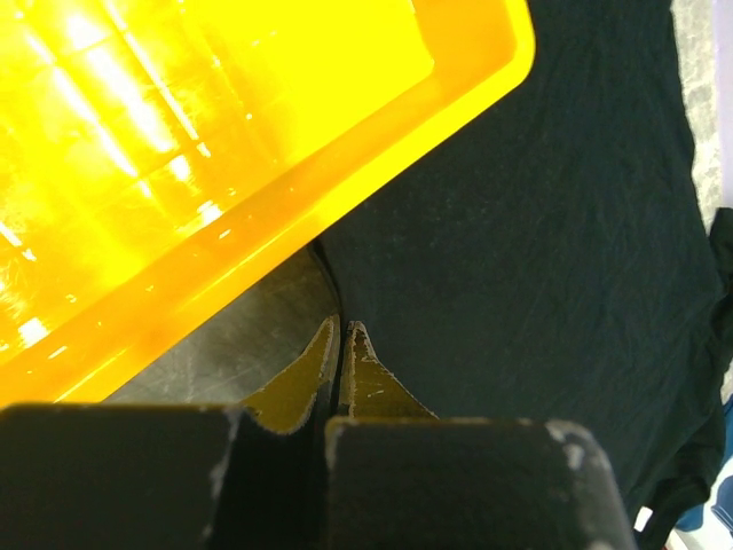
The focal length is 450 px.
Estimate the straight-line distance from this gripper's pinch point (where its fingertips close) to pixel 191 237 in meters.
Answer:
0.10

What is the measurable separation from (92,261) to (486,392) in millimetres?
287

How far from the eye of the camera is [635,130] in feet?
1.29

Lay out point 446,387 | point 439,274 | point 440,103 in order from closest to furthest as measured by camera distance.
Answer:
point 440,103 < point 439,274 < point 446,387

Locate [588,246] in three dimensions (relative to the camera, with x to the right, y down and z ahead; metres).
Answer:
(0.196, -0.027, 0.392)

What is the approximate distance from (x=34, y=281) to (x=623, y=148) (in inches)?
17.06

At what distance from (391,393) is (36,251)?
16.8cm

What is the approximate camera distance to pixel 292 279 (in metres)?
0.24

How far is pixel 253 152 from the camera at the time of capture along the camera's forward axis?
8.55 inches

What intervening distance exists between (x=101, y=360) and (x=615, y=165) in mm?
410

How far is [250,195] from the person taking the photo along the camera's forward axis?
0.721ft

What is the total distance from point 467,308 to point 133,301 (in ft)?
0.72

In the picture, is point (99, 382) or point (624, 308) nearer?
point (99, 382)

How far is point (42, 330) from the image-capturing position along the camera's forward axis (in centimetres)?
18.5

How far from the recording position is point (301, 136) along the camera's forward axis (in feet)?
0.75

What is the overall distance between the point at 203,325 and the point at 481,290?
197mm

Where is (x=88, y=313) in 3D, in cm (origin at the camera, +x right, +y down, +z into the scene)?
(-11.8, 1.5, 19.0)

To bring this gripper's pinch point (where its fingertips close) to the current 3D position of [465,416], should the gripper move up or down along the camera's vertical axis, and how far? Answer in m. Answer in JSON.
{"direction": "down", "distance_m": 0.090}

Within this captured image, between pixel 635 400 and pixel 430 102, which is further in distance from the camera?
pixel 635 400

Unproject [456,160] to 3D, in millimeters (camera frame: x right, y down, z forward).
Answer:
(59, -76, 290)

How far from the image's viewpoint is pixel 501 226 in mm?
325

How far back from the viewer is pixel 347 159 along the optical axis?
0.21m

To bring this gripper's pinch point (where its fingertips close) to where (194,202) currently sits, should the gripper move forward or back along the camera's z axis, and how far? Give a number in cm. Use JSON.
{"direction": "forward", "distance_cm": 5.8}

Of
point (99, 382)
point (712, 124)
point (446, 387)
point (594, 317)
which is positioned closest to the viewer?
point (99, 382)

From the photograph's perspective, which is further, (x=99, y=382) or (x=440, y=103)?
(x=440, y=103)

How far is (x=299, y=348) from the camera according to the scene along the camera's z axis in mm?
254

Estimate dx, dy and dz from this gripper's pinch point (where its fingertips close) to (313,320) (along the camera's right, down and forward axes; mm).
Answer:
(-23, 6, 106)
